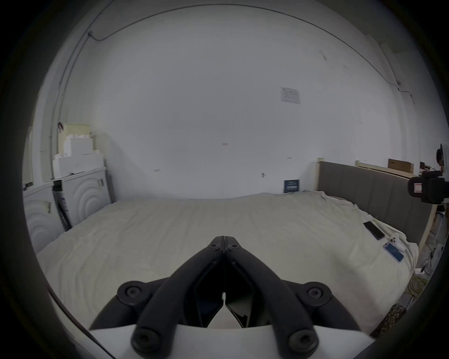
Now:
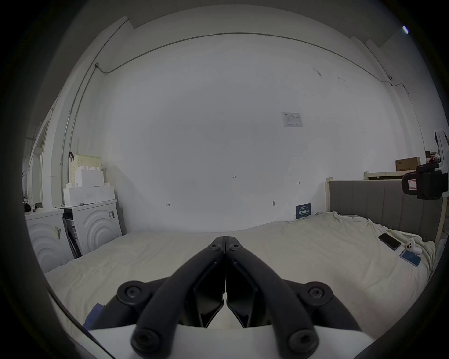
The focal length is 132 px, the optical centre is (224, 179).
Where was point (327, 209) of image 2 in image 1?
[315, 188]
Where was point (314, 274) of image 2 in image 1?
[299, 247]
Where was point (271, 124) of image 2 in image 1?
[268, 96]
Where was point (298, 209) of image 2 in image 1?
[287, 183]
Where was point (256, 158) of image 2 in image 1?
[250, 128]
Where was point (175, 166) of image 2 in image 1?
[166, 132]
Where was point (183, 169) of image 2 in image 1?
[175, 134]
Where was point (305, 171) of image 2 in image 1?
[297, 147]
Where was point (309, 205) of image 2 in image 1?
[297, 181]
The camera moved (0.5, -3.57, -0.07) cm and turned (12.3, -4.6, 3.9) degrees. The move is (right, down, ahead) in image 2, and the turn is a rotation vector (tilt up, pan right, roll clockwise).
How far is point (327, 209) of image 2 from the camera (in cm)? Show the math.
Match in image 1: (315, 188)
Lens distortion: too large to triangulate
Estimated depth ≈ 106.1 cm
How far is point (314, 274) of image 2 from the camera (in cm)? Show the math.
Match in image 1: (299, 247)
Lens distortion: too large to triangulate
Estimated depth ≈ 36.6 cm
